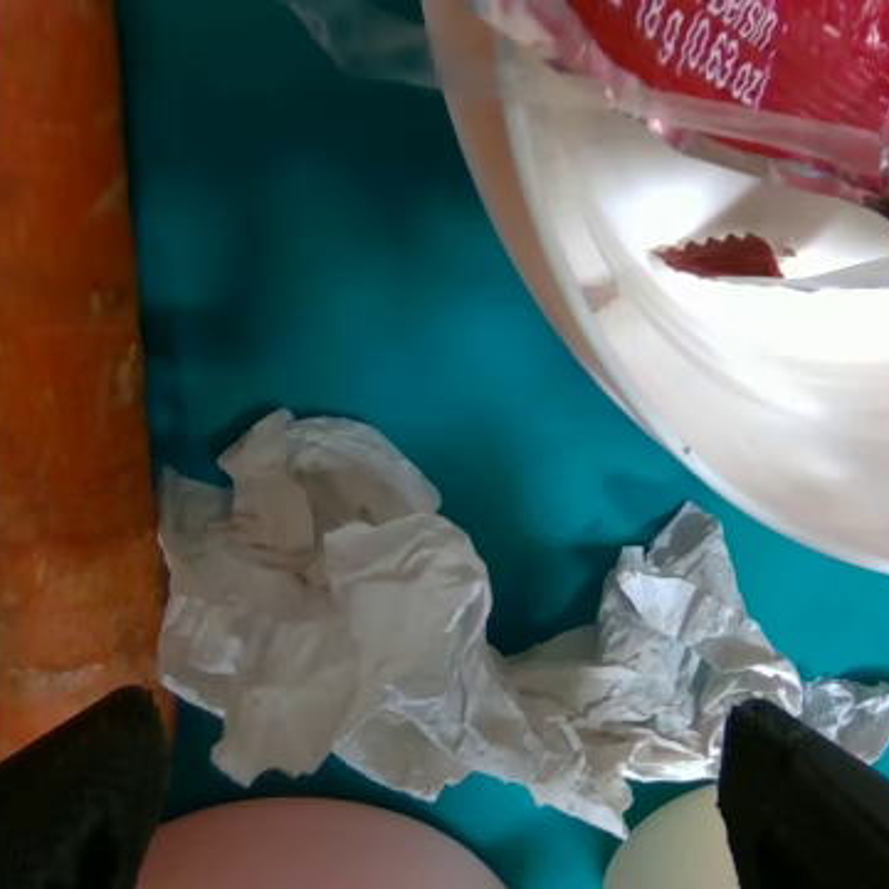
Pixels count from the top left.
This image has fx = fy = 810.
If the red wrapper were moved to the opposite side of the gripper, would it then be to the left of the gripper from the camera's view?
yes
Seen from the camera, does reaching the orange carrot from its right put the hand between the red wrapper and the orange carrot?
yes
